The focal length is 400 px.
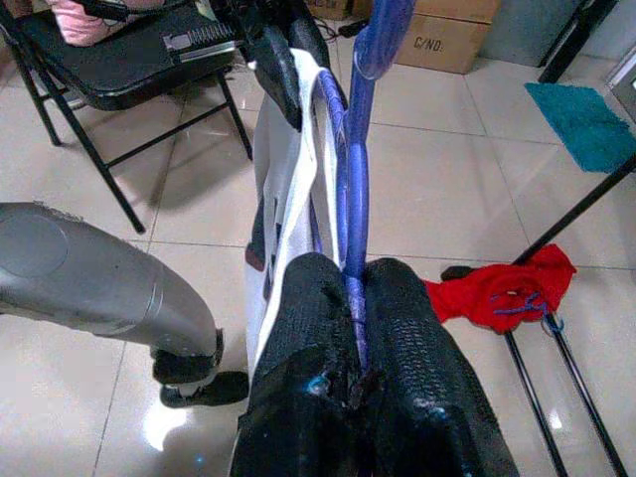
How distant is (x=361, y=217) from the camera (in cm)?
9.3

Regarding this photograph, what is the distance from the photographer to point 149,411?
78.8 cm

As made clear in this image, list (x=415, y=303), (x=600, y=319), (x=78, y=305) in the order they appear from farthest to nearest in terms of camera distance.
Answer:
(x=600, y=319) > (x=78, y=305) > (x=415, y=303)

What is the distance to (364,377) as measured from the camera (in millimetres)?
65

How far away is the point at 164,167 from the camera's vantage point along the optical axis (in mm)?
1137

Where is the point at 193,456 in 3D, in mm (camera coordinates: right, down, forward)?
(-231, 420, 752)

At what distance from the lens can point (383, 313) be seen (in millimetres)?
73

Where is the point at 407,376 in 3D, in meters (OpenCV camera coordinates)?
(0.014, 0.021, 0.060)

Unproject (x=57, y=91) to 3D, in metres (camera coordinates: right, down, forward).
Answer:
(-0.547, -0.307, 0.840)

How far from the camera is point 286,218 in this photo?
0.17 m

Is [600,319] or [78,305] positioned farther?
[600,319]

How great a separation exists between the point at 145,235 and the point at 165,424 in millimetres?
459

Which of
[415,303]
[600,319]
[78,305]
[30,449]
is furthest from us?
[600,319]

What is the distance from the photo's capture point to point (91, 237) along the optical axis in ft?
1.14

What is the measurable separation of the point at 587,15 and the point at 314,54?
63.93 inches

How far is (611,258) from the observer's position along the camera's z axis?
108.5 cm

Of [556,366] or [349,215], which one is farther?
[556,366]

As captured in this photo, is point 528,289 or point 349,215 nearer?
point 349,215

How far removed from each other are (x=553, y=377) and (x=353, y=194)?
1.02 meters

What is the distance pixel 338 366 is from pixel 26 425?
3.085ft

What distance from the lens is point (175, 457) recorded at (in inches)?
29.51

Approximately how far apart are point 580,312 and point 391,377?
3.751ft

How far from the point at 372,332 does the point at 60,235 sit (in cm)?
32.2
